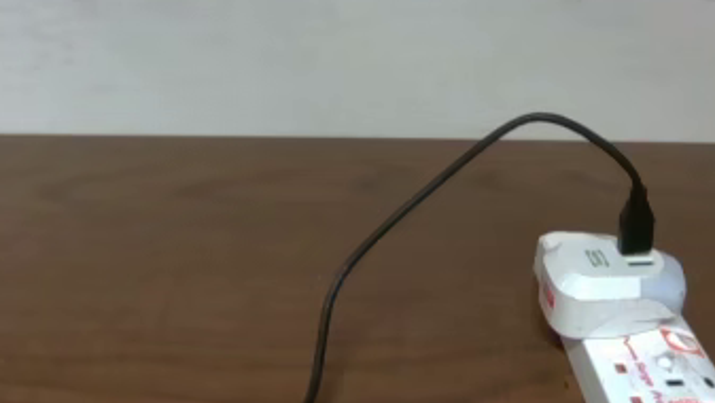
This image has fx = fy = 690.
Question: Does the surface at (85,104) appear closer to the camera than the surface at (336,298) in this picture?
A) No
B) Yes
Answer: A

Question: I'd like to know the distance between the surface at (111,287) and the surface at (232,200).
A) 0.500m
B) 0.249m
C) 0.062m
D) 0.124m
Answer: D

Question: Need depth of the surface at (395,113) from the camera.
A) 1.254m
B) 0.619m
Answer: B

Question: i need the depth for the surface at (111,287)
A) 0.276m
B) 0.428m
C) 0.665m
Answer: B

